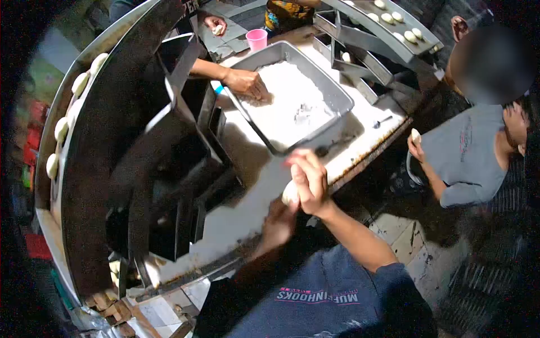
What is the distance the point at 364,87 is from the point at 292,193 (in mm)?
588

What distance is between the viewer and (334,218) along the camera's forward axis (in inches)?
12.48

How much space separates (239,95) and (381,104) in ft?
1.874

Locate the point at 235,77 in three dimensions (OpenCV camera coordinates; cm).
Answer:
(-12.4, -27.3, 47.1)

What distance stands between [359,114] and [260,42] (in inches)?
19.07

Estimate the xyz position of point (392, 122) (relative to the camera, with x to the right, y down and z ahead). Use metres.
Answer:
(0.493, -0.185, 0.585)

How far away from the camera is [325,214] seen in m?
0.315

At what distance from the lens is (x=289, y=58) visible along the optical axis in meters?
0.595

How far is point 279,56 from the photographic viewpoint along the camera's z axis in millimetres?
616

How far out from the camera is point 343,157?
0.569 meters

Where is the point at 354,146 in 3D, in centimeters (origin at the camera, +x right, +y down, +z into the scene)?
(28.6, -7.1, 57.9)

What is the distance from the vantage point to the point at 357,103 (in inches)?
24.28

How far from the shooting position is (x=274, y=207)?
31.3cm

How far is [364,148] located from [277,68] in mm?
453

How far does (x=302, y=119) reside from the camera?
23.45 inches

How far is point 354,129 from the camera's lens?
1.930 ft
